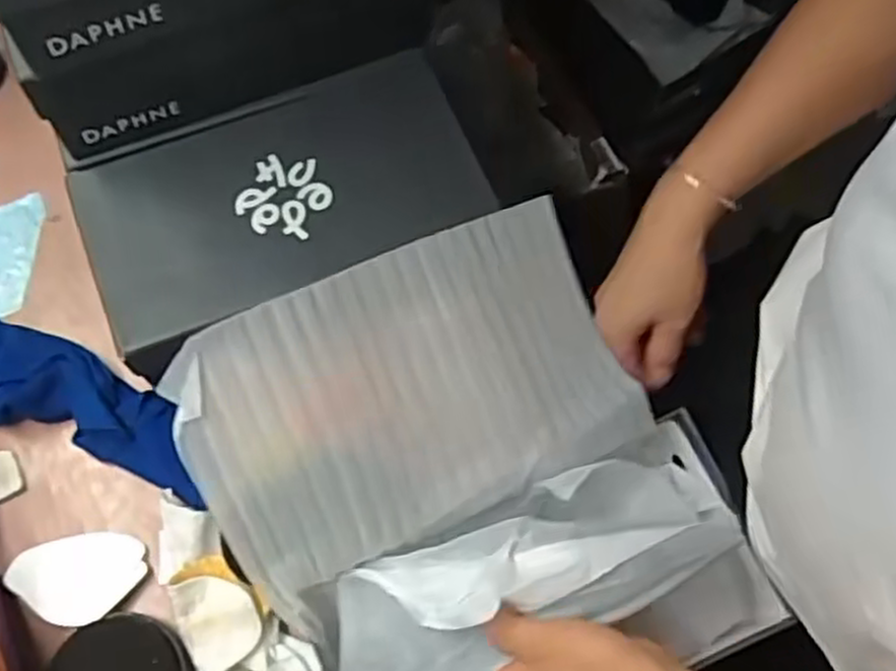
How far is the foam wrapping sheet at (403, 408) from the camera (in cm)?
50.1
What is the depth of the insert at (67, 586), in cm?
58.2
